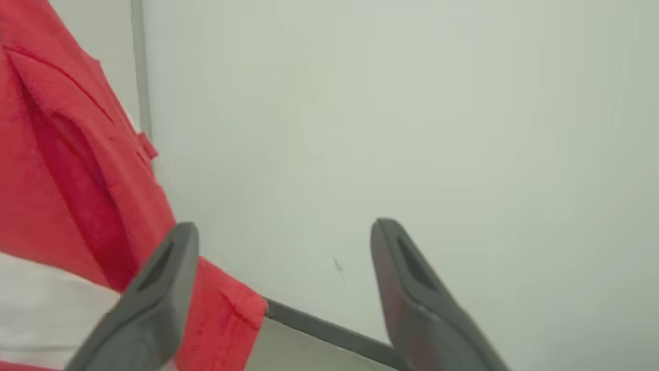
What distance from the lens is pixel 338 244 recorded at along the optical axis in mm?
872

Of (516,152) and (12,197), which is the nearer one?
(12,197)

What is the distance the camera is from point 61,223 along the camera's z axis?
6.45 inches

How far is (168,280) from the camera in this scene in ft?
0.29

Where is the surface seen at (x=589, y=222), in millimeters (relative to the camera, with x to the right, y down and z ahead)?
(374, 56, 687)

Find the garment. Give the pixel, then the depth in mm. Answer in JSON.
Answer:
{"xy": [31, 194], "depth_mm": 159}

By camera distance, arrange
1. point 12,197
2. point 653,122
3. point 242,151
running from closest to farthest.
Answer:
point 12,197 < point 653,122 < point 242,151

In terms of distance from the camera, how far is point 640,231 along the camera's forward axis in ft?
2.17

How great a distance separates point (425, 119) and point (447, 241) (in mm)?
208

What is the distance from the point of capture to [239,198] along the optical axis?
945 mm

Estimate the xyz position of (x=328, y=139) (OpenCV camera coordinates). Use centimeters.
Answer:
(-0.4, -8.3, 82.9)

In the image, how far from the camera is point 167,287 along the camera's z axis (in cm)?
8.7

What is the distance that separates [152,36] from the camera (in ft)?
3.08

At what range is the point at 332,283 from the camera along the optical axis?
35.43 inches

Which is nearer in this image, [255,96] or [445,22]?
[445,22]

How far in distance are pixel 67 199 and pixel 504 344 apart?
0.79m

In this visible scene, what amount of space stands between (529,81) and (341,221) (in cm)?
37.3

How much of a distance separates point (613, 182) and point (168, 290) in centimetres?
71.5
